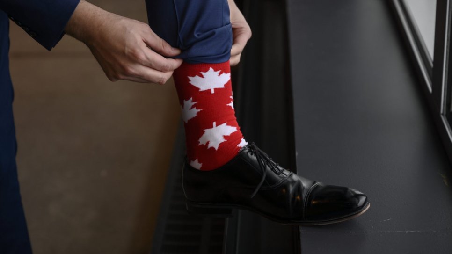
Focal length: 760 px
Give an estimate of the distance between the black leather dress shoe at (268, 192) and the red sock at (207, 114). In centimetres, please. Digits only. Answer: 15.3
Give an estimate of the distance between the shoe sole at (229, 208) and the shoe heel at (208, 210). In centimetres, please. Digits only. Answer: 4.7
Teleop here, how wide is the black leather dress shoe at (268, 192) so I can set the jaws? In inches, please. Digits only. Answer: 3.5
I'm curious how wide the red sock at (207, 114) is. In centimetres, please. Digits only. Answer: 7.9
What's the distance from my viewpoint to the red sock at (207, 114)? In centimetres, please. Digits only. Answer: 114.5
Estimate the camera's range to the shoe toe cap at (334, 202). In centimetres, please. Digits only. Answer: 114.5
